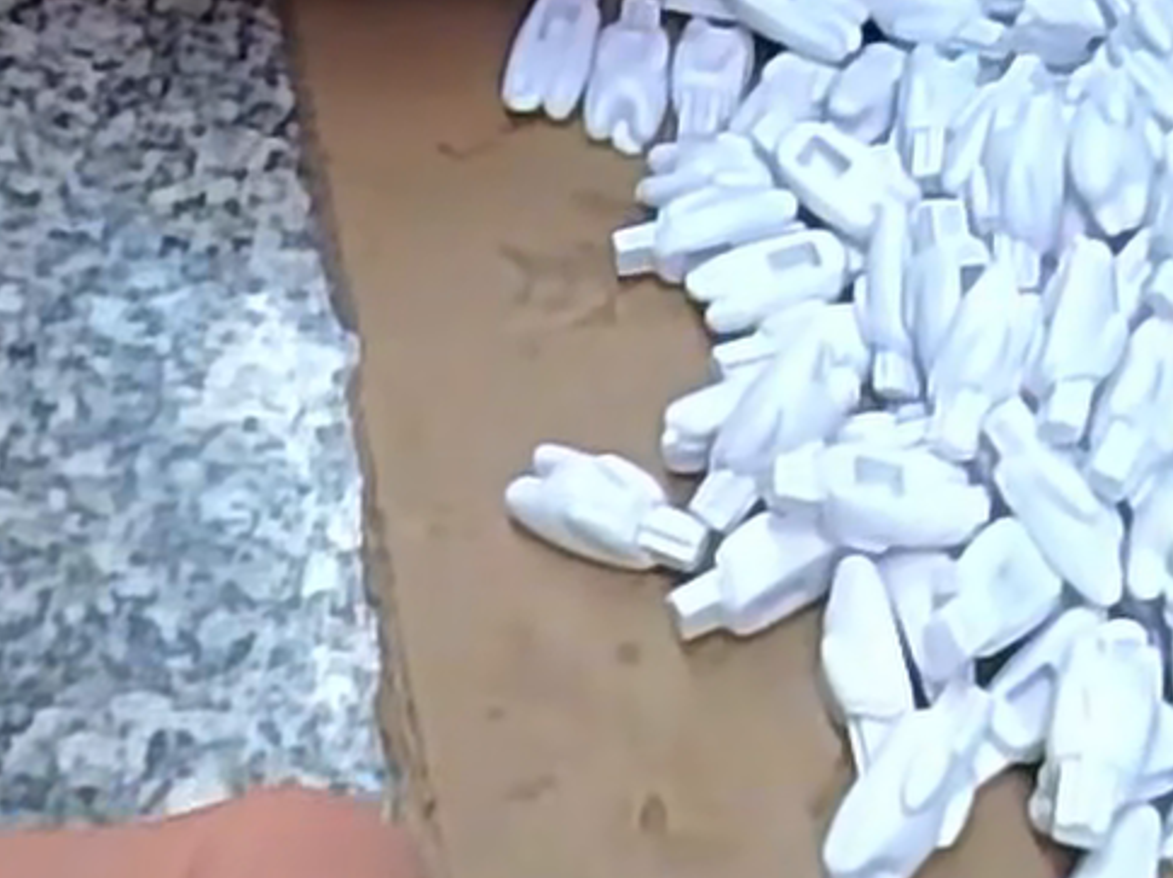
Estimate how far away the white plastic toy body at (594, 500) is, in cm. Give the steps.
Endpoints: (513, 480), (703, 561)
True size ≈ 2.8 cm
Size in the image = √((703 - 513)² + (561 - 480)²) = 207 px
Focal length ≈ 1860 px
Depth = focal length · true size / size in the image = 1860 · 2.8 / 207 = 25.2 cm
